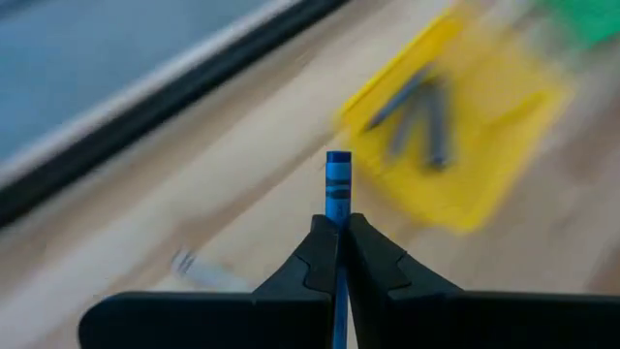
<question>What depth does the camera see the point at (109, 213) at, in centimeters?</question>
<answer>~21.8 centimeters</answer>
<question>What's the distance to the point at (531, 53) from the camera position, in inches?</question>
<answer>~12.0 inches</answer>
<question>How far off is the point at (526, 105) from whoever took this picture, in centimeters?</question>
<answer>~25.9 centimeters</answer>
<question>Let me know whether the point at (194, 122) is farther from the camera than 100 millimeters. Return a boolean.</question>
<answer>True</answer>
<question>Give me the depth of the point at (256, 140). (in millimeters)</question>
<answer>~246 millimeters</answer>
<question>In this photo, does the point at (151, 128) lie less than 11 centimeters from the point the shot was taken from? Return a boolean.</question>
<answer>False</answer>
